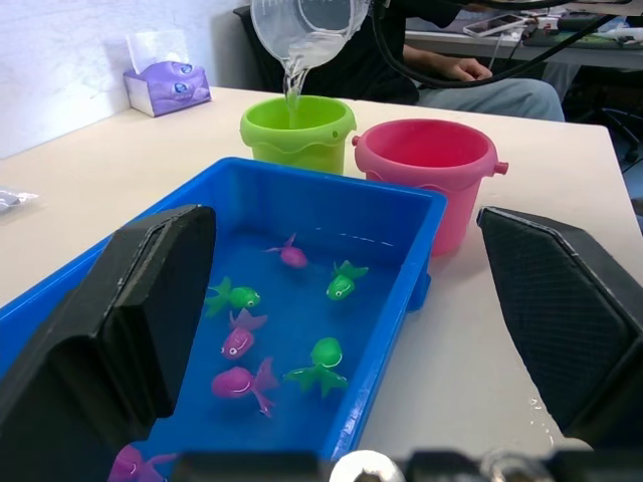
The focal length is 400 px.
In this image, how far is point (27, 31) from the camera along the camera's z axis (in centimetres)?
58.3

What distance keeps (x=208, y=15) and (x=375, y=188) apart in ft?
2.588

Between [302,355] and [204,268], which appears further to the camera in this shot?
[302,355]

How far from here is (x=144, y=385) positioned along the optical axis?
0.063 meters

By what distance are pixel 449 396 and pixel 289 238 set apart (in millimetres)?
176

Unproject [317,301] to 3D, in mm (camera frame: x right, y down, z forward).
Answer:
(-2, 45, 279)

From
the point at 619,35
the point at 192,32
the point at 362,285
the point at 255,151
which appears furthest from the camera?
the point at 619,35

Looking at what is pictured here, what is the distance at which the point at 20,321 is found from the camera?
20.8 cm

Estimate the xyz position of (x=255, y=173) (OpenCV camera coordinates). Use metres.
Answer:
(-0.053, -0.053, 0.323)

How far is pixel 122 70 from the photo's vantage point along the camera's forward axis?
70.6 cm

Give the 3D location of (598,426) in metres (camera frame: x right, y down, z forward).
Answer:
(0.044, 0.030, 0.062)

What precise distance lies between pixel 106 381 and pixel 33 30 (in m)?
0.747

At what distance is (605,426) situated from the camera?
0.198 feet

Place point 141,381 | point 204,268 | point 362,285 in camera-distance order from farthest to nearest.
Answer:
1. point 362,285
2. point 204,268
3. point 141,381

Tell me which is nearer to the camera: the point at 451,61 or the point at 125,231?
the point at 125,231

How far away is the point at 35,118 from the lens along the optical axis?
592 mm

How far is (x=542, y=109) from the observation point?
941mm

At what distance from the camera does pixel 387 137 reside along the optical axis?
0.355 metres

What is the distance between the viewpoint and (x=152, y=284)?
0.198 ft

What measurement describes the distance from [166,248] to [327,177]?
0.239 m

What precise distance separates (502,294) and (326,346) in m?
0.162

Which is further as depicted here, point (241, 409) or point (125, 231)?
point (241, 409)

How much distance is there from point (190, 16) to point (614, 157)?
81.8cm
